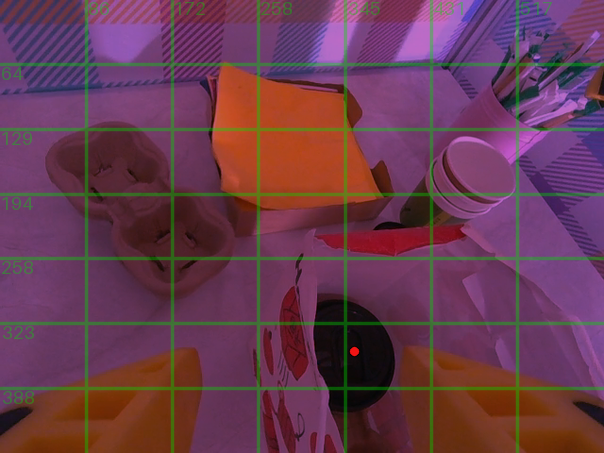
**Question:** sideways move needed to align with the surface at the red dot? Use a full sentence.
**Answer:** I need to move sideways to line up with the surface at the red dot, and the move is 1.8 inches to the right.

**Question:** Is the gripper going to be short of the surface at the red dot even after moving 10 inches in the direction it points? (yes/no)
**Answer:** No.

